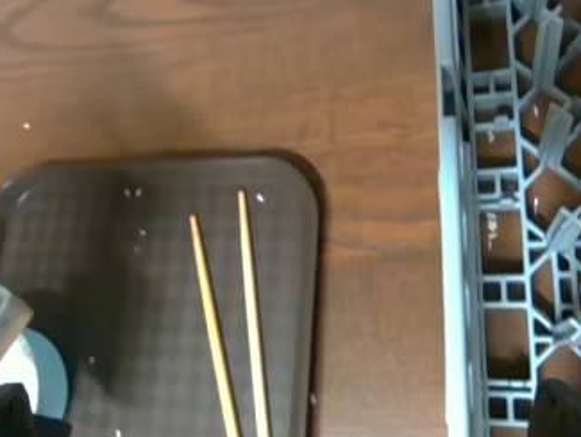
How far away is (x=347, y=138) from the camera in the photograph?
16.46 inches

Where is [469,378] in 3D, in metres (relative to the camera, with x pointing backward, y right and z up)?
(-0.274, 0.085, -0.076)

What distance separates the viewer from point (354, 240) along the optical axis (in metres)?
0.398

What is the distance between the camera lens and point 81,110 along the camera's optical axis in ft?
1.663

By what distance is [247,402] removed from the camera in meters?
0.393

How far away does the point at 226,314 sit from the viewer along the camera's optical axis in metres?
0.413

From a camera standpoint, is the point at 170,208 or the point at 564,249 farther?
the point at 170,208

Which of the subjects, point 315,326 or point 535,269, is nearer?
point 535,269

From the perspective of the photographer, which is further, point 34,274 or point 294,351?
point 34,274

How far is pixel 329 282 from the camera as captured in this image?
397 mm

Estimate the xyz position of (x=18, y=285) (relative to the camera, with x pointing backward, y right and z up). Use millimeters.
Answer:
(-482, -227, -56)

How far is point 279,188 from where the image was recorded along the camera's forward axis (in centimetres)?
42.1

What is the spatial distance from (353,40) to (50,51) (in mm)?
289

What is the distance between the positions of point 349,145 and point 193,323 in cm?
17.0

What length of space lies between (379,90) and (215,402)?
0.248 metres

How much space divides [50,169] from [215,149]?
6.13 inches

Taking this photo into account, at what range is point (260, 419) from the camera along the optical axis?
1.265ft

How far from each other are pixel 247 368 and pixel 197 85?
0.228 metres

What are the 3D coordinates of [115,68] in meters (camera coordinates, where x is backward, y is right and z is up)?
(-0.505, -0.153, 0.131)

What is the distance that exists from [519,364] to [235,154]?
9.66 inches

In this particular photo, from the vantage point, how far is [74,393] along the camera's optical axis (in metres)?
0.441

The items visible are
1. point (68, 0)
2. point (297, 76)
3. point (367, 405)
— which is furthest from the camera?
point (68, 0)

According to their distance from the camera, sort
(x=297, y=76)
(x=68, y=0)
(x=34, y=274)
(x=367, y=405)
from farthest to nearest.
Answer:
(x=68, y=0) > (x=34, y=274) > (x=297, y=76) > (x=367, y=405)
